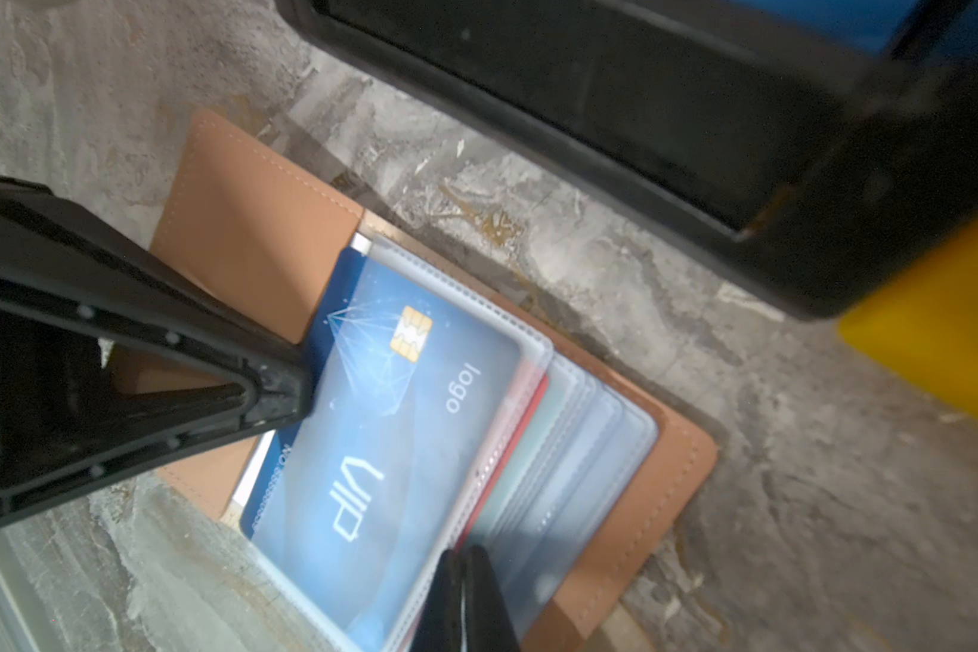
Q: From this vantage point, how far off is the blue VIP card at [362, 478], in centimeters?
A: 10.3 cm
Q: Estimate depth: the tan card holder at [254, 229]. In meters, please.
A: 0.115 m
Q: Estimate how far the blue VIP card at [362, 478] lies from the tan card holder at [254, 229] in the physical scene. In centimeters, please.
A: 7.3 cm
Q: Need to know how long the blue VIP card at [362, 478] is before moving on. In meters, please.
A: 0.085 m
